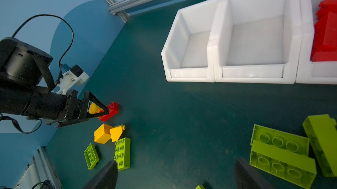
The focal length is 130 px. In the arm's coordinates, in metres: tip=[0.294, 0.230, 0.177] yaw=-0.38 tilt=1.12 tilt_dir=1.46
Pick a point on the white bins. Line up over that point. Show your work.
White bins: pixel (255, 44)
Where the gripper would land: (221, 183)
Gap right in the picture: about 0.123 m
Gap up in the picture: about 0.240 m
Picture right, in the arm's axes = (cos(yaw), sin(yaw)) = (cos(-0.38), sin(-0.38)) = (0.929, -0.371)
Picture up, in the arm's axes = (-sin(yaw), cos(yaw)) = (0.371, 0.929)
Move = gap right * picture right + gap up * picture up = 0.123 * (0.929, -0.371) + 0.240 * (0.371, 0.929) = (0.203, 0.177) m
Target = tip + move = (0.294, 0.230) + (0.203, 0.177) = (0.497, 0.407) m
Distance to move = sqrt(0.203^2 + 0.177^2) = 0.269 m
Already lined up (within 0.02 m)? 0.269 >= 0.02, so no
